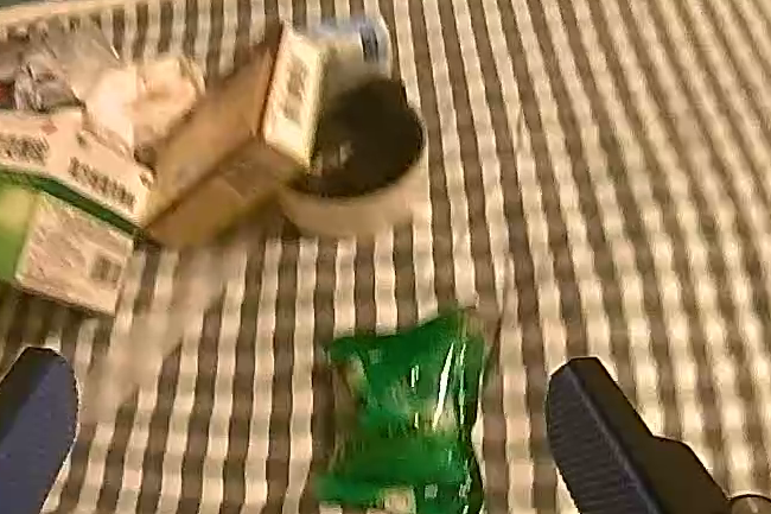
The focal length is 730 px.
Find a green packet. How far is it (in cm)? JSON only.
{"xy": [409, 426], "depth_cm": 25.3}
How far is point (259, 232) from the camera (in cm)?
35.4
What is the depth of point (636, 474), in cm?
8.0
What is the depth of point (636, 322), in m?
0.278
